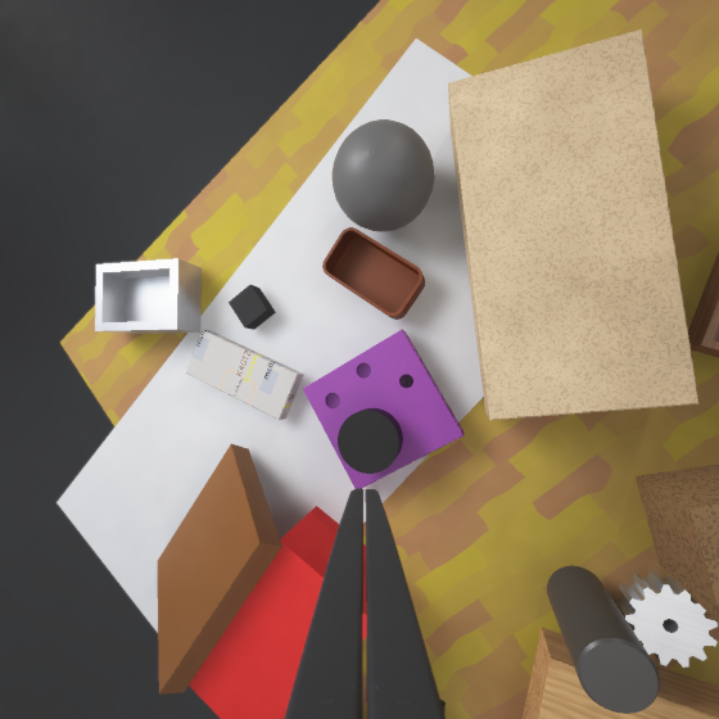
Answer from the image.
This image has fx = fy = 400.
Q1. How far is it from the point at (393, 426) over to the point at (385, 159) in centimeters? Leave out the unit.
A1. 15.9

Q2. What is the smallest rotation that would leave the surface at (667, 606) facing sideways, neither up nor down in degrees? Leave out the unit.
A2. 90

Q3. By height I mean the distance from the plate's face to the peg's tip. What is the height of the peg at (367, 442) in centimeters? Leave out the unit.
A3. 1.8

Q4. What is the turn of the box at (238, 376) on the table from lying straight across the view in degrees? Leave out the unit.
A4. 23

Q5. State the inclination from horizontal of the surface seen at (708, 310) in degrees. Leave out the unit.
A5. 89

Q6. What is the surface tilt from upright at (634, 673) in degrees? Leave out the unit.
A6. 90

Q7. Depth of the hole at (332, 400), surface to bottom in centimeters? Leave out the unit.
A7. 0.4

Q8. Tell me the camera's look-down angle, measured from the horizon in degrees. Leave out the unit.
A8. 76

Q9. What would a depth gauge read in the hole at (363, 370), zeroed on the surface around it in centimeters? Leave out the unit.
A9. 0.5

